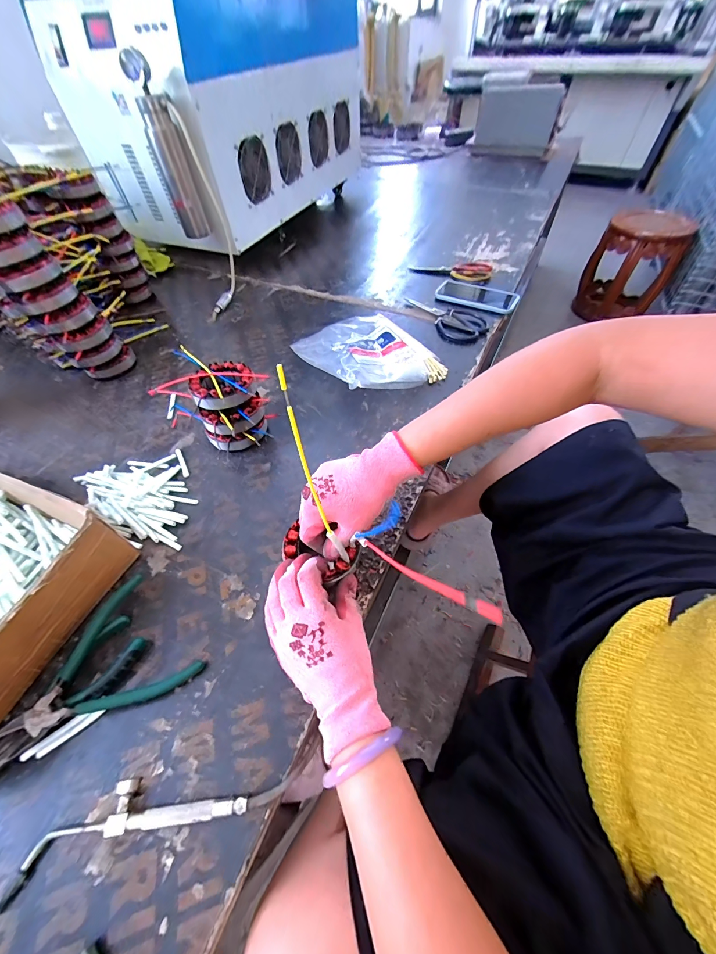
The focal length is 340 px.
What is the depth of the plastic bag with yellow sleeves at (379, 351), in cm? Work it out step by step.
Edges: (292, 344), (447, 372)
Real span parallel to the image plane ≈ 28.3 cm
Span in the image = √((447 - 292)² + (372 - 344)²) = 158 px
Distance from the camera = focal length × real span / span in the image = 340 × 28.3 / 158 = 60.9 cm
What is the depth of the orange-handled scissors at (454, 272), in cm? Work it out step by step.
Edges: (408, 270), (493, 270)
Real span parallel to the image plane ≈ 20.7 cm
Span in the image = 493 - 408 = 85 px
Distance from the camera = focal length × real span / span in the image = 340 × 20.7 / 85 = 82.8 cm
